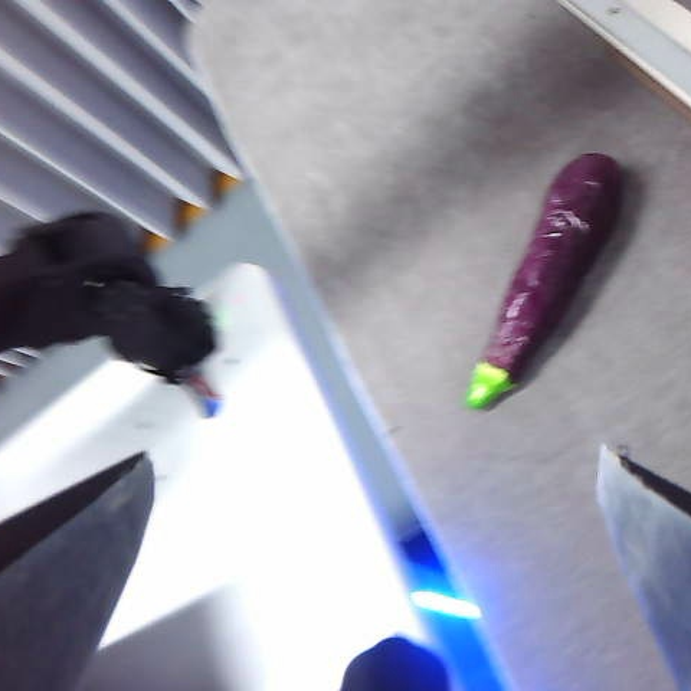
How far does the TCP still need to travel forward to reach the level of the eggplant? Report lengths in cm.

25.2 centimetres

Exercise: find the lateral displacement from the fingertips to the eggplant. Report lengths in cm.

Right by 9.5 centimetres

